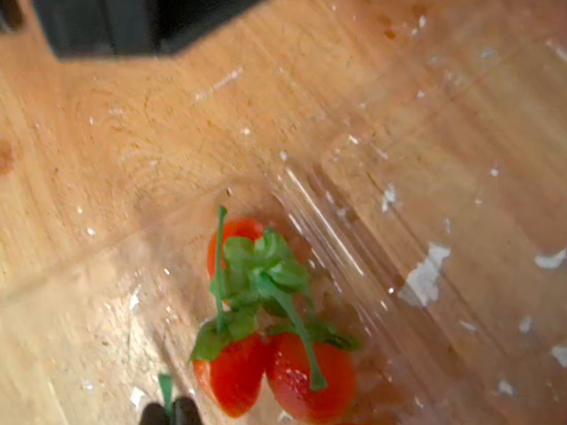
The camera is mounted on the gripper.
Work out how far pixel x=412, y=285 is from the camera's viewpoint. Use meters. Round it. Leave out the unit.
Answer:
0.16
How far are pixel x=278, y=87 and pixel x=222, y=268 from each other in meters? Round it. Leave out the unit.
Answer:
0.07
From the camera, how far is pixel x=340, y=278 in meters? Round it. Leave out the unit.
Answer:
0.16
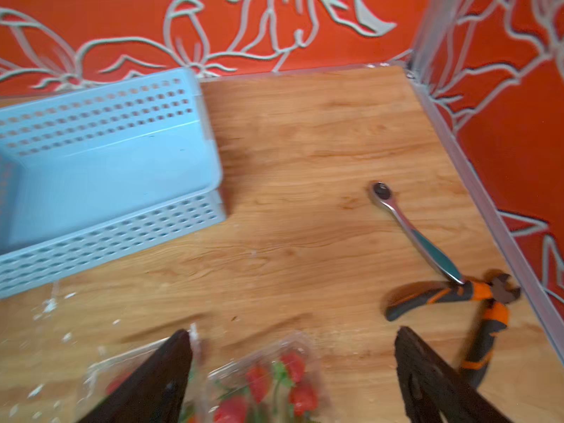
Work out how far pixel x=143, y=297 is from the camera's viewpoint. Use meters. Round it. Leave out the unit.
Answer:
0.29
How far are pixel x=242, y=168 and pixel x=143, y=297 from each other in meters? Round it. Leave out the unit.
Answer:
0.20
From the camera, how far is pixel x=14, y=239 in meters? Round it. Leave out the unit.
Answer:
0.32
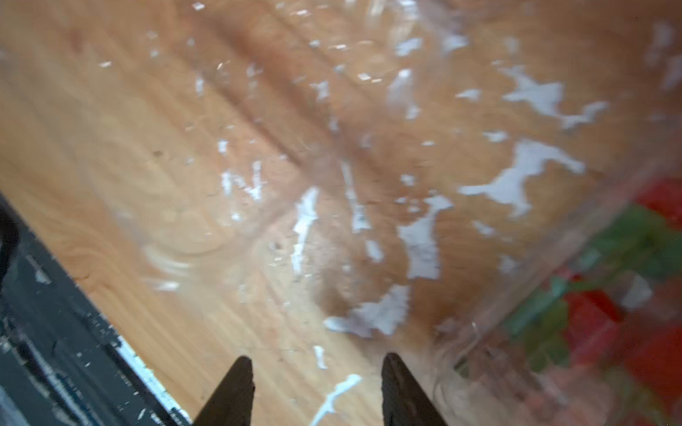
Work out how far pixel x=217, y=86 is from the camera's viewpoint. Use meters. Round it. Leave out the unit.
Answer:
0.13
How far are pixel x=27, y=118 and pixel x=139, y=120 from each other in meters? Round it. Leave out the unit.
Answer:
0.09
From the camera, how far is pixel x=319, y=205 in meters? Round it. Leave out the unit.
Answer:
0.13
